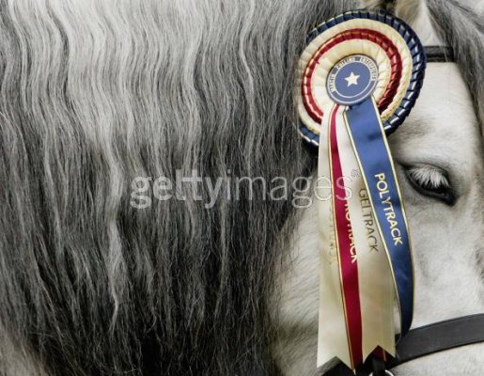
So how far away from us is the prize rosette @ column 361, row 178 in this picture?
106.6 centimetres.
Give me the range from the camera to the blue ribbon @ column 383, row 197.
105.0 centimetres.
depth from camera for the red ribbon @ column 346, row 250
106.2 centimetres.
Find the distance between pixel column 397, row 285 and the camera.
104.1 centimetres.
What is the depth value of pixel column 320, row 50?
108.4 centimetres.
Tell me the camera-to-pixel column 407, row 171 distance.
107.0 centimetres.
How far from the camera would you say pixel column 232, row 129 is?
106.1 centimetres.
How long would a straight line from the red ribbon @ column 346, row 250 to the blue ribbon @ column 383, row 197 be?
6.3 centimetres.
